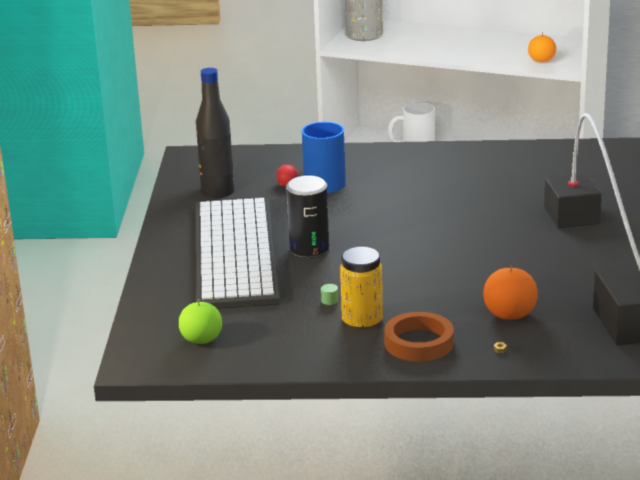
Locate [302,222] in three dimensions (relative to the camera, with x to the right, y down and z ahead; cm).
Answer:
(-2.8, -2.8, 250.6)

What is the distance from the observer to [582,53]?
3.312 m

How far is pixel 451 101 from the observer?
3.744 m

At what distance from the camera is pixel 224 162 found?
2.725 meters

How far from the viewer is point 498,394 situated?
2.205m

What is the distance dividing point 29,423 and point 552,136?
55.33 inches

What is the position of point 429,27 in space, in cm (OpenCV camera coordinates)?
(25.9, -50.2, 365.1)

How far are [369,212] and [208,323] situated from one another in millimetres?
502

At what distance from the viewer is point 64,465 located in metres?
3.137

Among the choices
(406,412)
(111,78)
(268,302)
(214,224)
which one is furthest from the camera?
(111,78)

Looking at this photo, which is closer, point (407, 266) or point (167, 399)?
point (167, 399)

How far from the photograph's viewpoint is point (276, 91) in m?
4.876

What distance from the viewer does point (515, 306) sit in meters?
2.301

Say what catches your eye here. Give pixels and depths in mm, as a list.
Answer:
- keyboard (235, 253): 2534 mm

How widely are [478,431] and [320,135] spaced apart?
78.4cm

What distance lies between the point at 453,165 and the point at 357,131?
1020 mm

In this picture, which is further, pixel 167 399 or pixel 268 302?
pixel 268 302

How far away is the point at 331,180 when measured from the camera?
9.006 feet
